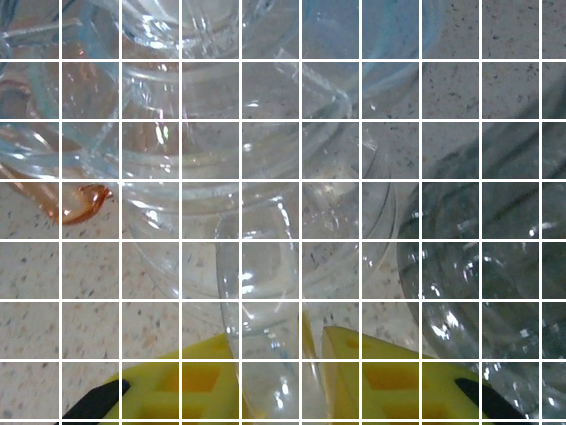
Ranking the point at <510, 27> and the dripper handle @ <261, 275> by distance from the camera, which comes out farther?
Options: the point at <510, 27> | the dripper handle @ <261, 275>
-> the point at <510, 27>
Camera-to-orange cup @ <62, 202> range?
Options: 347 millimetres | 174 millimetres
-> 174 millimetres
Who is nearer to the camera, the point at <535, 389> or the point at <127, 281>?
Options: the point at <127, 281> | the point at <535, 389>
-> the point at <535, 389>
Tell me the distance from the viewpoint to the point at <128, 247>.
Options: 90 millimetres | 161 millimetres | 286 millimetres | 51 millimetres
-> 161 millimetres
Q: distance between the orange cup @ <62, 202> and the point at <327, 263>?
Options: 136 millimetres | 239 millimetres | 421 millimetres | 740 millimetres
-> 136 millimetres
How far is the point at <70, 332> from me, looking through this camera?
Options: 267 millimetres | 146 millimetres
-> 146 millimetres
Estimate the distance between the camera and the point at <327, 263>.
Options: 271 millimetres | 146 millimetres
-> 146 millimetres
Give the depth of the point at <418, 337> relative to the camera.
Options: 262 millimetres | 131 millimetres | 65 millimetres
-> 131 millimetres
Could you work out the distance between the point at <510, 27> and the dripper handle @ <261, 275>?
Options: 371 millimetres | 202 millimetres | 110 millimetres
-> 202 millimetres
